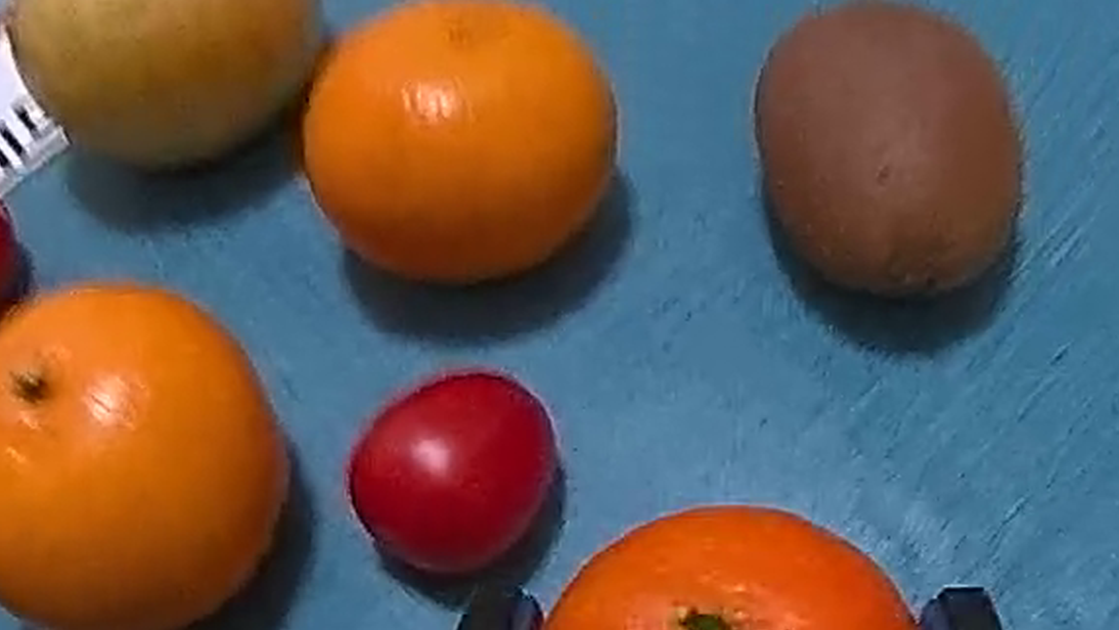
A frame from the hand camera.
**Between the claim that the kiwi is further left than the orange at pixel column 462, row 130 and the claim that the orange at pixel column 462, row 130 is further left than the kiwi, which is correct, the first claim or the second claim?**
The second claim.

**Splitting the image with a vertical line between the kiwi and the orange at pixel column 462, row 130, is the kiwi in the right or left part?**
Right.

